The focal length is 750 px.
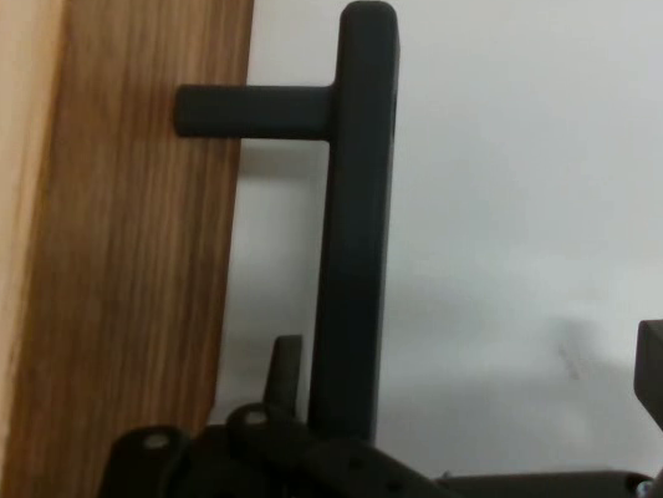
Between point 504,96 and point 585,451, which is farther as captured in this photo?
point 504,96

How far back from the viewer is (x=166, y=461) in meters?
0.120

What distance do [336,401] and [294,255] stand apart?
0.069m

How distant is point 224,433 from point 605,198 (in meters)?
0.134

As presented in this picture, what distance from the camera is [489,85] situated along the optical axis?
0.761 feet

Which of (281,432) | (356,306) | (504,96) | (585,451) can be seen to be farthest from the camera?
(504,96)

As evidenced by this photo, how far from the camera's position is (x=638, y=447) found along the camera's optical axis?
200 millimetres

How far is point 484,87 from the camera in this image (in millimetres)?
232

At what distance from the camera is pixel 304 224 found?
0.230m

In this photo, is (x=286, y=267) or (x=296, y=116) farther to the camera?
(x=286, y=267)

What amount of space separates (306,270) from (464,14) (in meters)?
0.095

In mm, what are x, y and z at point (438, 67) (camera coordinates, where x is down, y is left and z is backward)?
(-57, -33, -236)

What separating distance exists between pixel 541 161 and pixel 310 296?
8.0 centimetres

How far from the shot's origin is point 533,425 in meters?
0.206

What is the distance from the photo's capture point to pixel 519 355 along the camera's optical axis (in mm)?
211

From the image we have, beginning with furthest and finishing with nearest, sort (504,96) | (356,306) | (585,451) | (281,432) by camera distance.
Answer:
1. (504,96)
2. (585,451)
3. (356,306)
4. (281,432)

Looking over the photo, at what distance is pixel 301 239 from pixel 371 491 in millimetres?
130

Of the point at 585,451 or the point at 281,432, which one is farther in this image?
the point at 585,451

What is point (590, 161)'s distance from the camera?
0.220m

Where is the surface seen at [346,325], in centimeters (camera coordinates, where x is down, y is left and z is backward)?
(1.8, -0.3, -17.1)

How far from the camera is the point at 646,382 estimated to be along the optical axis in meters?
0.177

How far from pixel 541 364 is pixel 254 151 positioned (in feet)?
0.354

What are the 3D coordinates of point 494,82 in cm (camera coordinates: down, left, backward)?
(-5.1, -5.0, -23.2)
